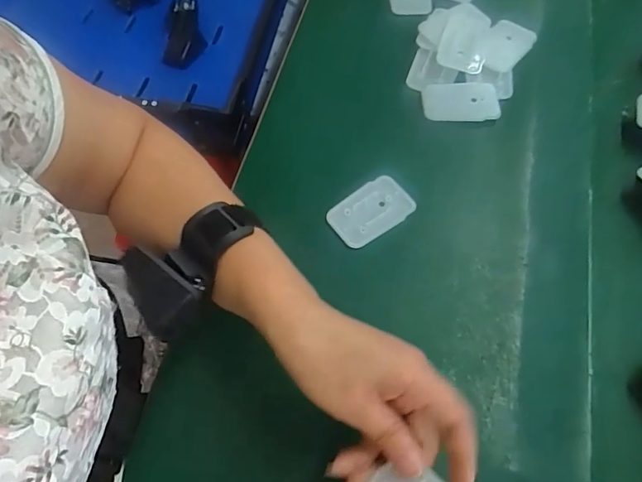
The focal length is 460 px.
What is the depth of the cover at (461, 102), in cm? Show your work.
Endpoints: (422, 105), (498, 101)
Physical span ≈ 7.1 cm
Span in pixels = √((498 − 422)² + (105 − 101)²) = 76 px
Distance from the camera = focal length × physical span / span in pixels = 460 × 7.1 / 76 = 43.0 cm
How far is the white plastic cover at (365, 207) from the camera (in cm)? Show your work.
Endpoints: (337, 235), (403, 188)
Physical span ≈ 6.7 cm
Span in pixels = √((403 − 337)² + (235 − 188)²) = 81 px
Distance from the camera = focal length × physical span / span in pixels = 460 × 6.7 / 81 = 38.0 cm
